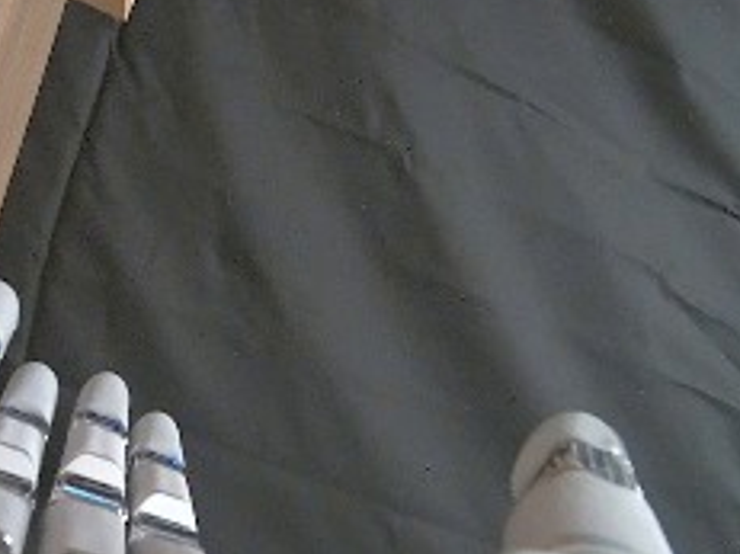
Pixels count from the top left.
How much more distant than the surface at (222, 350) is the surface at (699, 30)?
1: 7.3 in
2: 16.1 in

1

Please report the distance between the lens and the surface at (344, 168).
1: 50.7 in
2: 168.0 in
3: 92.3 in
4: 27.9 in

4

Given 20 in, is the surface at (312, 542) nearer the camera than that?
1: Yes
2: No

2

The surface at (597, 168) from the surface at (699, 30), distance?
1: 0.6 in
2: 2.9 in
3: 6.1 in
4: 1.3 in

3

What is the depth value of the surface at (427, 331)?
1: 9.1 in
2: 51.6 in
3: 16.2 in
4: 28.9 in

4

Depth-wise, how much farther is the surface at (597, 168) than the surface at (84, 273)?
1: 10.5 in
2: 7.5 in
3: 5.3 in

2

